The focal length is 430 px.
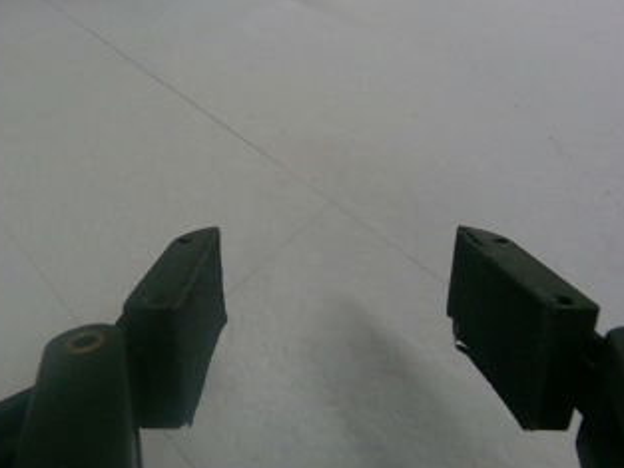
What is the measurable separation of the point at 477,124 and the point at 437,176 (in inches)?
1.45

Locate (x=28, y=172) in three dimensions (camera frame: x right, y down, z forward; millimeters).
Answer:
(-119, -26, 177)

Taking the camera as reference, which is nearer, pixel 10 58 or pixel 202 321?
pixel 202 321

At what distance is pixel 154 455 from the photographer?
11.9 cm

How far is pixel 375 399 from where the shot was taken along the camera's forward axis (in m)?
0.128

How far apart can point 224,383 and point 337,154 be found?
101mm

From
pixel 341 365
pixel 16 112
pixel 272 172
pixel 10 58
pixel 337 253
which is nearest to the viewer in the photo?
pixel 341 365

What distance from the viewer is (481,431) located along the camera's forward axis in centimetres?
12.4

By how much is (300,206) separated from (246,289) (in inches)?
1.57

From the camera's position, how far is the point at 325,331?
13.9 centimetres

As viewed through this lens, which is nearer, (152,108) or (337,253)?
(337,253)

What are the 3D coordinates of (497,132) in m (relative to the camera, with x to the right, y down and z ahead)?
(0.080, -0.044, 0.189)

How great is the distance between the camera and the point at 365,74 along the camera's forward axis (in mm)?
211

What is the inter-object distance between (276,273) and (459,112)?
0.371 ft

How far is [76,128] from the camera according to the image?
19.1cm

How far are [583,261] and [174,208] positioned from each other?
150 mm

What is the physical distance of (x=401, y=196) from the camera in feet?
0.557

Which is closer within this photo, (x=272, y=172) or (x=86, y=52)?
(x=272, y=172)

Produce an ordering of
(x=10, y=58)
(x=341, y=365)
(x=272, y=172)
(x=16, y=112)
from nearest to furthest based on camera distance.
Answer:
(x=341, y=365) < (x=272, y=172) < (x=16, y=112) < (x=10, y=58)

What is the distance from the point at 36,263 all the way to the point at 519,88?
218 millimetres

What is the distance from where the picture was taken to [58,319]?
0.141m

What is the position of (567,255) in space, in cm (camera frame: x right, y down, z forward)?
(9.0, 0.8, 15.5)

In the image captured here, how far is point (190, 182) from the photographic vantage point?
17.4 centimetres
